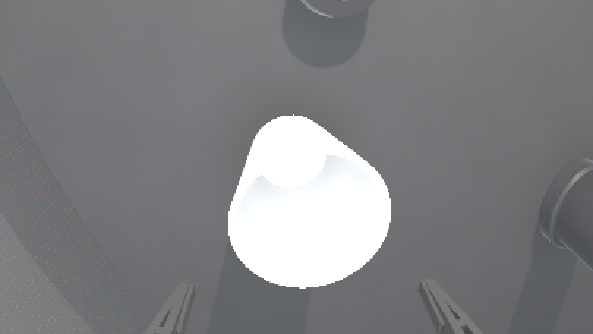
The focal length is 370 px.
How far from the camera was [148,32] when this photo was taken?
205 millimetres

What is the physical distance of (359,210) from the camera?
0.20 m

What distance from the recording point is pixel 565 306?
37.7 cm

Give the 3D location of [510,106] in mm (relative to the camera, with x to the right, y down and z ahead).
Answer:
(165, -46, 254)

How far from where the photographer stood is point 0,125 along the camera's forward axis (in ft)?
1.84

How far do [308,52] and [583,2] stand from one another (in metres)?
0.24

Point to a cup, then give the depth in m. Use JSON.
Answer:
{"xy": [306, 207], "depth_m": 0.232}

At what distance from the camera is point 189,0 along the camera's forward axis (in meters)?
0.20

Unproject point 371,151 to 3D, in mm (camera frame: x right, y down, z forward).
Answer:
(51, -10, 254)

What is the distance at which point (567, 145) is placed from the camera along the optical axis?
27.7 cm

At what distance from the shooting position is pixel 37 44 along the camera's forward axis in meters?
0.20

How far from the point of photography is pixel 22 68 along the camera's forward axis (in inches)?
7.83

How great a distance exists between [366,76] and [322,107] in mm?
35
